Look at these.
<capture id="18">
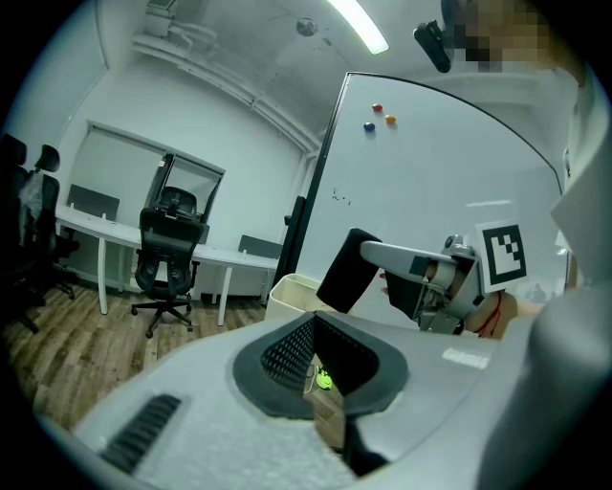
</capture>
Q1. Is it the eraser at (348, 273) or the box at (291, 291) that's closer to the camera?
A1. eraser

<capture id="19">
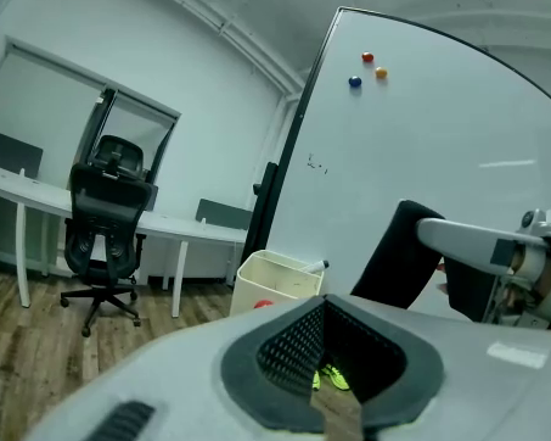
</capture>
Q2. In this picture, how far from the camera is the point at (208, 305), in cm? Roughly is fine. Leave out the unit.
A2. 188

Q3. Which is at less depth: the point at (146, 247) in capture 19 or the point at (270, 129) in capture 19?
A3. point at (146, 247) in capture 19

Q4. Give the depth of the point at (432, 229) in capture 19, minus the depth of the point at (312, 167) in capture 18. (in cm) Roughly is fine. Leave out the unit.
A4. -245

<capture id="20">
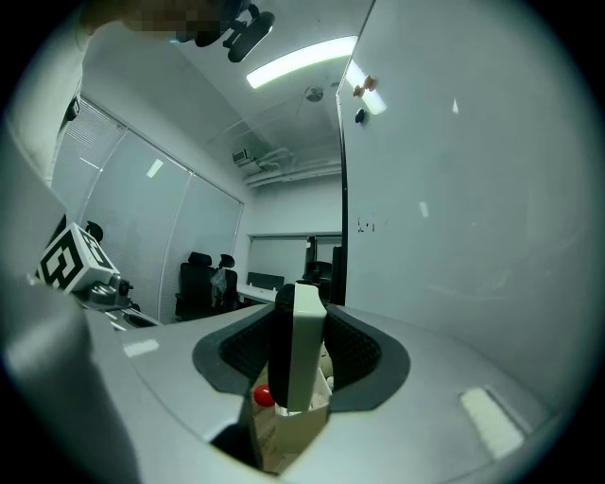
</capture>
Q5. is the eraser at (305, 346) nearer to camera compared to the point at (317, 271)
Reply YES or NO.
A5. YES

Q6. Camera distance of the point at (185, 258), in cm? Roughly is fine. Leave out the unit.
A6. 175

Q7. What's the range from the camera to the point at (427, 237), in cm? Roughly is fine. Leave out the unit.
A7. 9

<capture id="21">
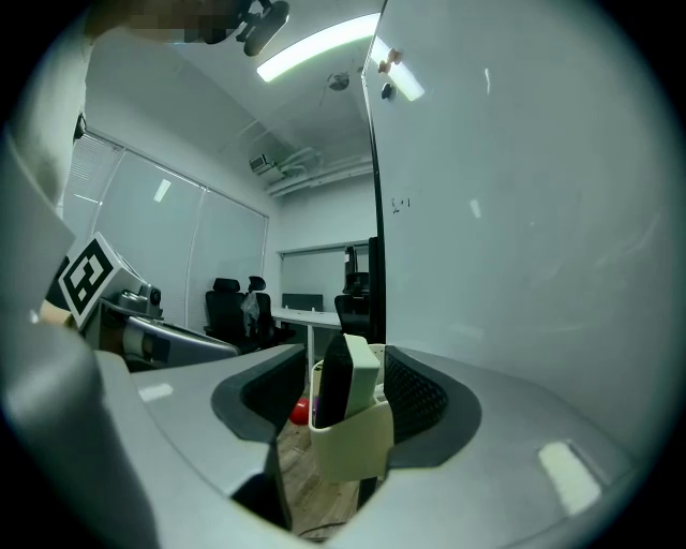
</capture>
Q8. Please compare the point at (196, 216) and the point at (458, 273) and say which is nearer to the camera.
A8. point at (458, 273)

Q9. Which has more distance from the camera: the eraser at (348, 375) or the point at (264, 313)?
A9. point at (264, 313)

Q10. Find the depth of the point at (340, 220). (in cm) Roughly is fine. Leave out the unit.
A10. 246

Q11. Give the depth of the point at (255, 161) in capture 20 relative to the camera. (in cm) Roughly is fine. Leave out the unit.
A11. 259

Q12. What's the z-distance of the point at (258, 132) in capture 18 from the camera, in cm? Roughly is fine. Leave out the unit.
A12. 188

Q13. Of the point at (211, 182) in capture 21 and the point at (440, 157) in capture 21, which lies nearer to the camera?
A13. point at (440, 157) in capture 21

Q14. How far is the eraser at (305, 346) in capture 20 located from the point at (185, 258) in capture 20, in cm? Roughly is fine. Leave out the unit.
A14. 240

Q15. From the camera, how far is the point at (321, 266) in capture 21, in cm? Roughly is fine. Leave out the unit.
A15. 258

